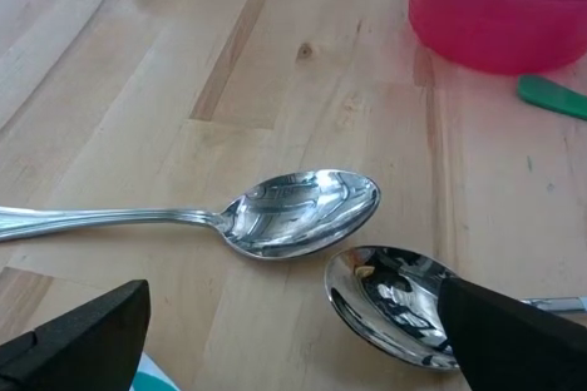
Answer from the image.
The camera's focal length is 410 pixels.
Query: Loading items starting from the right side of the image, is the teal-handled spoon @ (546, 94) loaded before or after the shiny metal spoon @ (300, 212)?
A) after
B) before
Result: B)
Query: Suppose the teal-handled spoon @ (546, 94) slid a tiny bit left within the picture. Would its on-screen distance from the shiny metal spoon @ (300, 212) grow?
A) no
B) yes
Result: A)
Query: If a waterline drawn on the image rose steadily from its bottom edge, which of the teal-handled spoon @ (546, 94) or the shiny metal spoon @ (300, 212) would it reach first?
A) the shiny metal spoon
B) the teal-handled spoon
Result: A)
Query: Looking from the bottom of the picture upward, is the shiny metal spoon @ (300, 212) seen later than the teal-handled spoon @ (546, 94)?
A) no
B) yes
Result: A)
